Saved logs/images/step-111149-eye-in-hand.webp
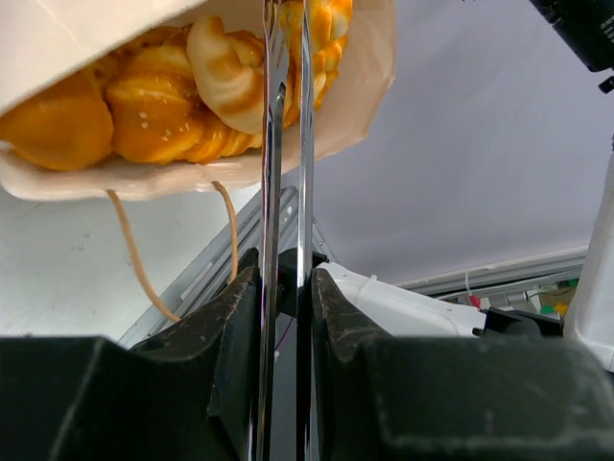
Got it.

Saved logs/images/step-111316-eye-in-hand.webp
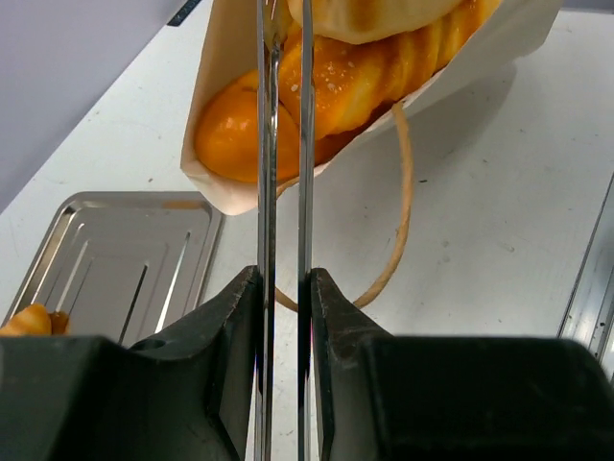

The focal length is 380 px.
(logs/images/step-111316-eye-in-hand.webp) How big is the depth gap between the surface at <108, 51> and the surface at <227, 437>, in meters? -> 0.524
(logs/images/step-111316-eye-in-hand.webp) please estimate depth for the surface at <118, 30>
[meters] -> 0.614
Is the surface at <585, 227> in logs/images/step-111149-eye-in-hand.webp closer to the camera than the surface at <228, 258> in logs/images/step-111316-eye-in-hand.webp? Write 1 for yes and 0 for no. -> 0
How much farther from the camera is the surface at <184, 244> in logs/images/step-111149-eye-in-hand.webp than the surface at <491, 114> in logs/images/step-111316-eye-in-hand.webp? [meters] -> 0.101
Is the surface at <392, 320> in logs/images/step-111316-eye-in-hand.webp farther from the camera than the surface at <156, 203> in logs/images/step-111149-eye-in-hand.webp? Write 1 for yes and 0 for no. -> 0
